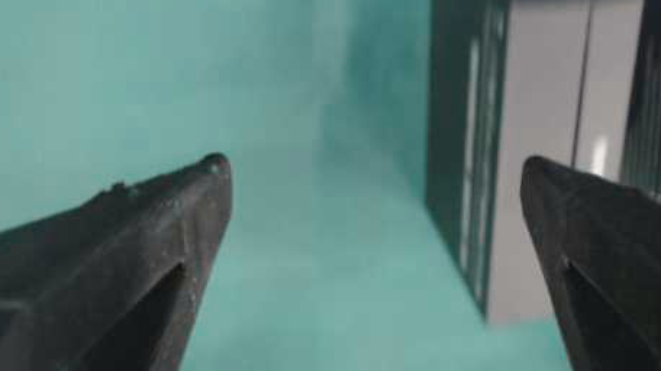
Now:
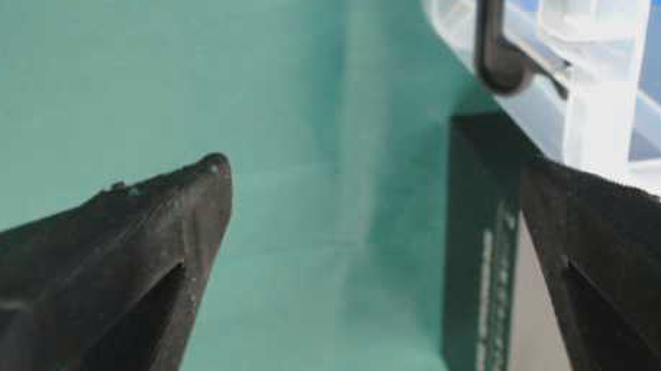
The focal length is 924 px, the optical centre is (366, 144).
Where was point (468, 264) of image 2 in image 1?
[454, 93]
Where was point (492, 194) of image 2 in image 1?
[479, 2]
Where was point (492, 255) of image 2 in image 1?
[479, 67]
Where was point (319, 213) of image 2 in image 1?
[290, 40]
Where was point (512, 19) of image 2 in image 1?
out of view
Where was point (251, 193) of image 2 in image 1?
[214, 13]
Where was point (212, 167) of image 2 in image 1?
on the gripper
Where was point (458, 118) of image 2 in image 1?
out of view
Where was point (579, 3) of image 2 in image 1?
out of view
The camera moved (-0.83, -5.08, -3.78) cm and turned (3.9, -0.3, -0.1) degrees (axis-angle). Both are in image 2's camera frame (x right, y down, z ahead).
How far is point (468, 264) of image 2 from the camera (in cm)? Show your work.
In image 1: (454, 93)
Lens distortion: small
Corrected for the turn = (454, 93) rotated by (-3.9, 0.3, 0.1) degrees = (459, 156)
Disparity in y = 156 − 264 = -108 px
Pixels from centre = 156 − 144 = 12 px
Depth = (focal length × move down − pixels from centre × move ahead) / disparity = (924 × (-5.08) − 12 × (-3.78)) / (-108) = (-4693.92 − (-45.36)) / (-108) = -4648.56 / (-108) = 43.0 cm
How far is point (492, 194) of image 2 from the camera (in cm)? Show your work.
In image 1: (479, 2)
Lens distortion: small
Corrected for the turn = (479, 2) rotated by (-3.9, 0.3, 0.1) degrees = (483, 66)
Disparity in y = 66 − 194 = -128 px
Pixels from centre = 66 − 144 = -78 px
Depth = (focal length × move down − pixels from centre × move ahead) / disparity = (924 × (-5.08) − (-78) × (-3.78)) / (-128) = (-4693.92 − 294.84) / (-128) = -4988.76 / (-128) = 39.0 cm
